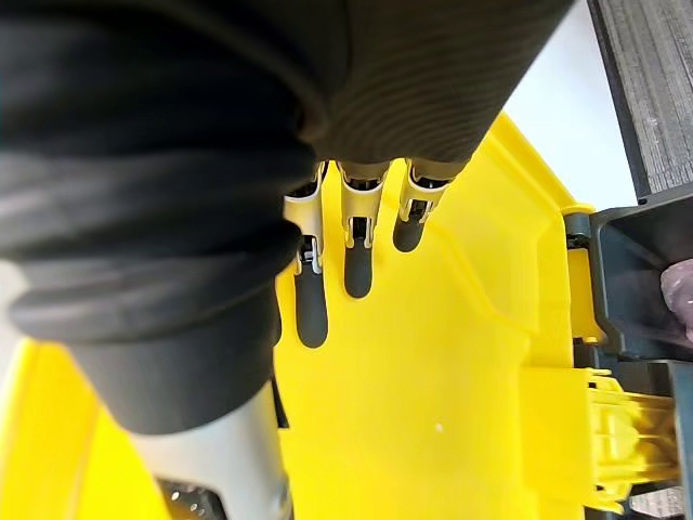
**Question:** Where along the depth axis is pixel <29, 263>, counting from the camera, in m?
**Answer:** 0.043m

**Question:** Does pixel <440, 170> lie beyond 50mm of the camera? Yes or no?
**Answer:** yes

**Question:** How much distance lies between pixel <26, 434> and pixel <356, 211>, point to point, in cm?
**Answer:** 13.8cm

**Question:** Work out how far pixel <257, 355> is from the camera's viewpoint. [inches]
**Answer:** 2.4in

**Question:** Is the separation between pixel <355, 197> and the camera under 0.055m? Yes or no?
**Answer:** no

